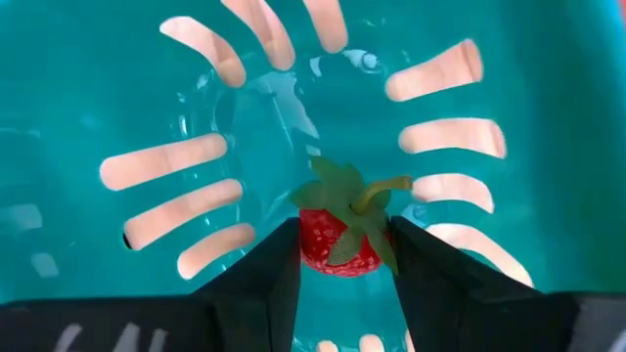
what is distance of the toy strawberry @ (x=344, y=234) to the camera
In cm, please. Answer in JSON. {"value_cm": 9.8}
